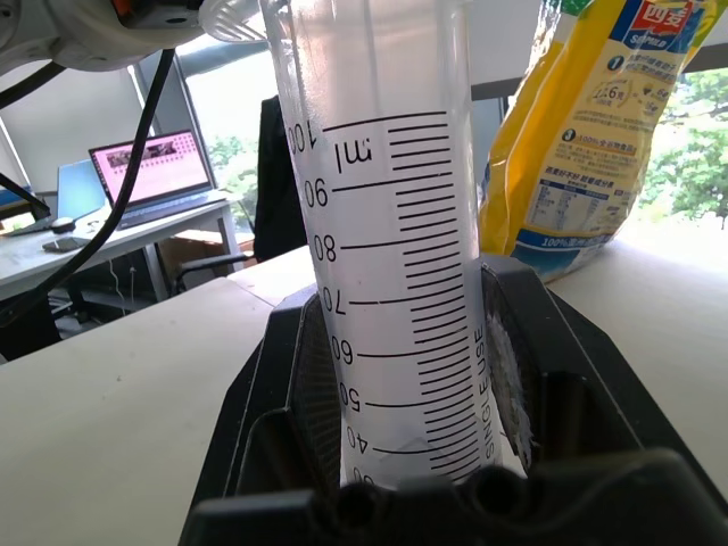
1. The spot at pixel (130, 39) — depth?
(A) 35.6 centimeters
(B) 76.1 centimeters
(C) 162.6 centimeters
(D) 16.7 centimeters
D
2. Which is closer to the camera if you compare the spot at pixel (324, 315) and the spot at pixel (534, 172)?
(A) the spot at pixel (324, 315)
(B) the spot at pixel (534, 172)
A
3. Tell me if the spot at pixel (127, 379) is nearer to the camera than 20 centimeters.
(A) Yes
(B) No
B
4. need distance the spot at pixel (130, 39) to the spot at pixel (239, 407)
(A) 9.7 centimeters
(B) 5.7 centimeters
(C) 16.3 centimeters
C
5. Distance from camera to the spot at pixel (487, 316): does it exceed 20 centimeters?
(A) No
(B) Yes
A
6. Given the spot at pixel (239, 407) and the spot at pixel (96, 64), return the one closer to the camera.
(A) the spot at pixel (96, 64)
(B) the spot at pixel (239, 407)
B
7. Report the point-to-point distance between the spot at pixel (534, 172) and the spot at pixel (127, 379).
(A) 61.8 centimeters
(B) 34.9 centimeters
B
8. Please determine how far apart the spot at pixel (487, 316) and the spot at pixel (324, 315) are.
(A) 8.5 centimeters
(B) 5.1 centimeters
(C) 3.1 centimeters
C
